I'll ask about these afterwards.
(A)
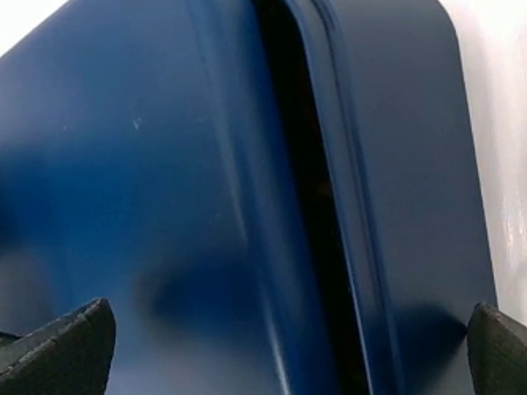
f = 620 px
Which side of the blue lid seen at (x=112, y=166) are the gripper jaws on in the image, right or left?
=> right
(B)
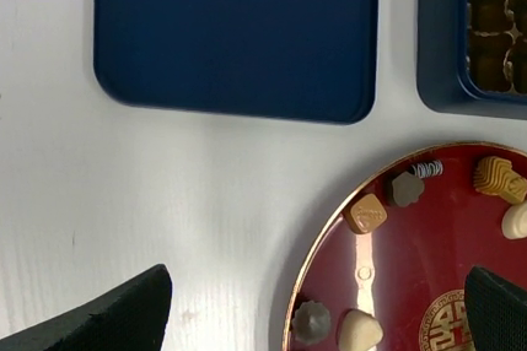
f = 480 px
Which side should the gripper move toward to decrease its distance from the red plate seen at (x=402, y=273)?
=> right
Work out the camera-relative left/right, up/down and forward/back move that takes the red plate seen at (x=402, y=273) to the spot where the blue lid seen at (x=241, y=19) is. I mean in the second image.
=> left 11.5 cm, up 17.7 cm and back 4.4 cm
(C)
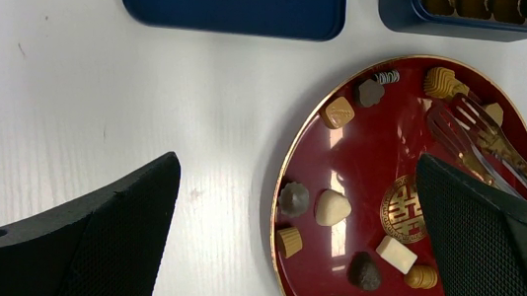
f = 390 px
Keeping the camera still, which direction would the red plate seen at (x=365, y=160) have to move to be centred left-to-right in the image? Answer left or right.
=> left
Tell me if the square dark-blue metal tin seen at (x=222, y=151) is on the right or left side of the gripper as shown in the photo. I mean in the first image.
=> left
